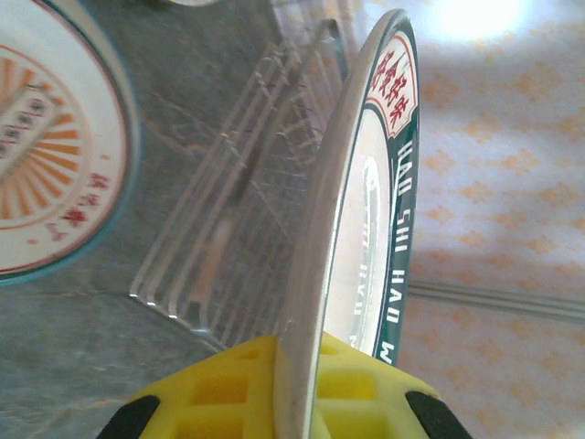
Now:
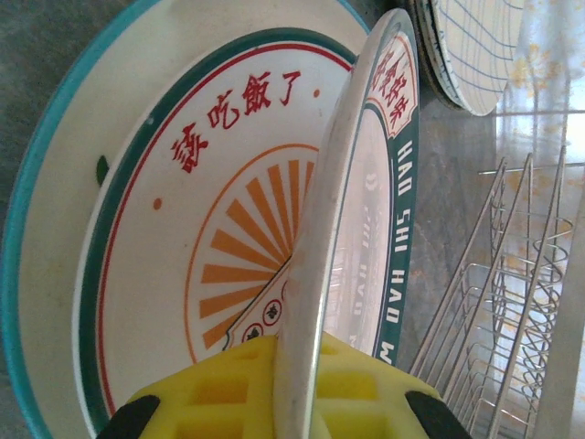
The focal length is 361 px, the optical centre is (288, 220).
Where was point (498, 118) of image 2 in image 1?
[275, 8]
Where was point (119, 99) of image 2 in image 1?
out of view
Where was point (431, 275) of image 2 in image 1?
[213, 148]
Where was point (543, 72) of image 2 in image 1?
out of view
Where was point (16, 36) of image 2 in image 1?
out of view
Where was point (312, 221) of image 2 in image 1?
moved
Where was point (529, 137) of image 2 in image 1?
[302, 23]
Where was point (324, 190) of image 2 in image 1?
moved
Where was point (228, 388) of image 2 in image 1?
on the gripper
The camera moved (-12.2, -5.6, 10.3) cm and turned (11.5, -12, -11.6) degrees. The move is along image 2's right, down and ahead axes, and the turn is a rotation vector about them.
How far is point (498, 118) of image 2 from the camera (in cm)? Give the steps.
Match in image 1: (275, 8)
Lens distortion: small
Corrected for the turn = (275, 8) rotated by (-11.5, 12, 11.6) degrees = (382, 101)
Shift in x = 382 - 498 = -116 px
Pixels from centre = 382 - 288 = 94 px
Depth = (focal length * move right - pixels from centre * move ahead) / shift = (361 * (-12.2) - 94 * 10.3) / (-116) = (-4404.2 - 968.2) / (-116) = -5372.4 / (-116) = 46.3 cm
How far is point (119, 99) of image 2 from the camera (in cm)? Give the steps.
Match in image 1: out of view, so can't triangulate
Depth ≈ 10.0 cm
